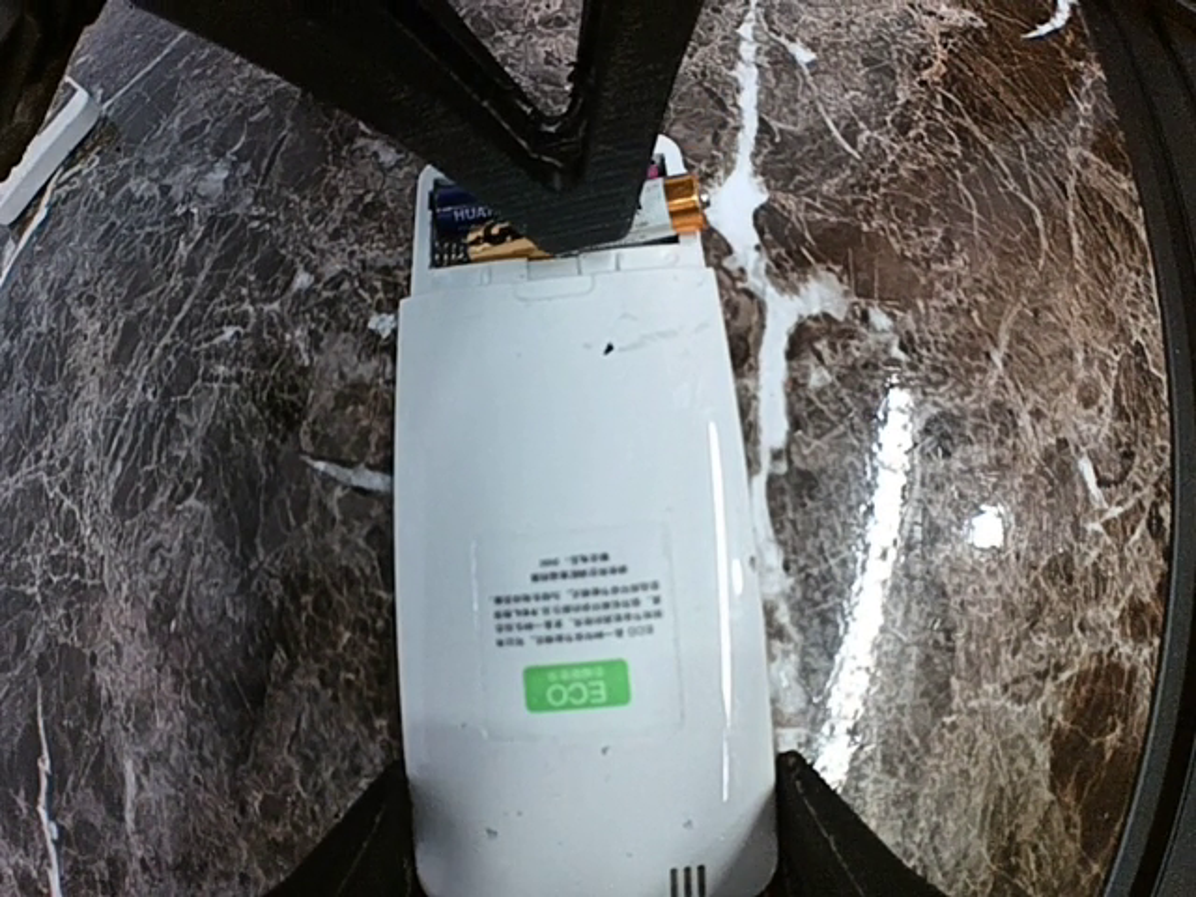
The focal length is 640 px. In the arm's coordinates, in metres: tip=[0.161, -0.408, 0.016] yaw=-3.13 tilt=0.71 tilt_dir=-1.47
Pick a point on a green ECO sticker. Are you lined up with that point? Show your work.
Green ECO sticker: at (600, 683)
Spot straight below the gripper: (597, 791)
Gap right in the picture ~ 0.001 m
Gap up in the picture ~ 0.019 m
Picture right, in the arm's axes = (cos(yaw), sin(yaw)) = (cos(-3.13), sin(-3.13)) = (-1.000, -0.012)
Picture up, in the arm's axes = (-sin(yaw), cos(yaw)) = (0.012, -1.000)
Move = gap right * picture right + gap up * picture up = 0.001 * (-1.000, -0.012) + 0.019 * (0.012, -1.000) = (-0.001, -0.019) m
Target = tip + move = (0.161, -0.408) + (-0.001, -0.019) = (0.160, -0.427) m
Length of the move = sqrt((-0.001)**2 + (-0.019)**2) = 0.019 m
Lined up (within 0.02 m)? 0.019 < 0.02, so yes
